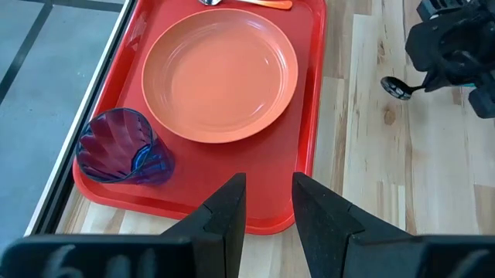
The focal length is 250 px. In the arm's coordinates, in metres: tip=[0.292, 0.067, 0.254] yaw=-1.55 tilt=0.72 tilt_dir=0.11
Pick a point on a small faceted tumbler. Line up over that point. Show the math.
Small faceted tumbler: at (122, 154)
Where the gripper would land: (272, 222)
Offset right in the picture ≈ -0.213 m
Offset up in the picture ≈ 0.094 m
Picture right, in the arm's axes = (cos(yaw), sin(yaw)) = (cos(-1.55), sin(-1.55)) = (0.021, -1.000)
Picture up, in the arm's axes = (-sin(yaw), cos(yaw)) = (1.000, 0.021)
Move = offset right × picture right + offset up × picture up = -0.213 × (0.021, -1.000) + 0.094 × (1.000, 0.021) = (0.090, 0.215) m
New position = tip + move = (0.292, 0.067) + (0.090, 0.215) = (0.382, 0.282) m
Length of the move = √(0.090² + 0.215²) = 0.233 m
Already lined up (within 0.02 m)? 0.233 ≥ 0.02, so no
